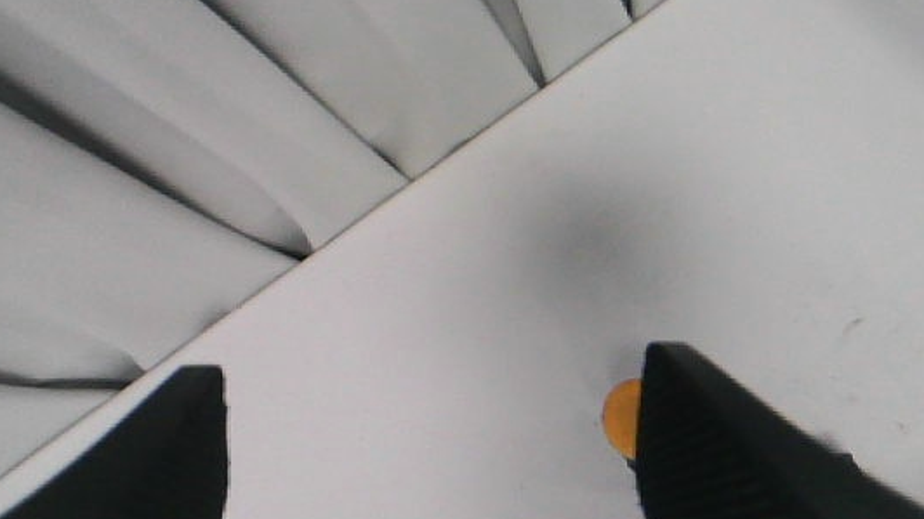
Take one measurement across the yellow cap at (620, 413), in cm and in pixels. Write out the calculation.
Real size ≈ 3.4 cm
Opposite edges: (618, 449), (622, 382)
Size in the image = √((622 - 618)² + (449 - 382)²) = 67 px
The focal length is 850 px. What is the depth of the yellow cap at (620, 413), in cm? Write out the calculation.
Depth = focal length × real size / size in the image = 850 × 3.4 / 67 = 43.1 cm
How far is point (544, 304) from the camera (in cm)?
55.2
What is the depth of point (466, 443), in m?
0.535
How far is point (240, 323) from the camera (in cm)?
63.8
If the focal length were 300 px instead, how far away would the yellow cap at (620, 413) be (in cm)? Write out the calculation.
Depth = focal length × real size / size in the image = 300 × 3.4 / 67 = 15.2 cm
